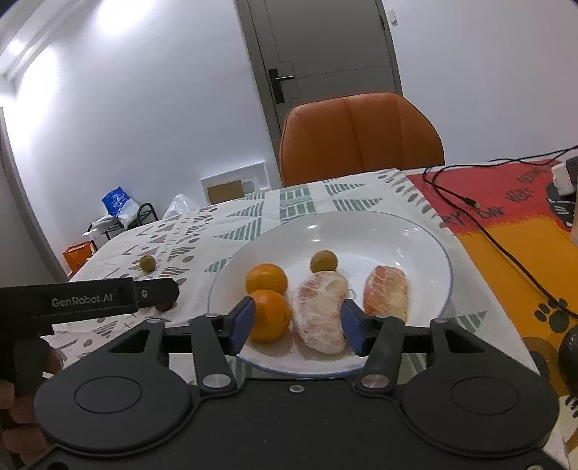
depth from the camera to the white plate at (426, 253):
21.6 cm.
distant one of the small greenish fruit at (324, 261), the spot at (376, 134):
The spot at (376, 134).
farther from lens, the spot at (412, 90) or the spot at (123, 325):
The spot at (412, 90).
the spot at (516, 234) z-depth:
24.9 cm.
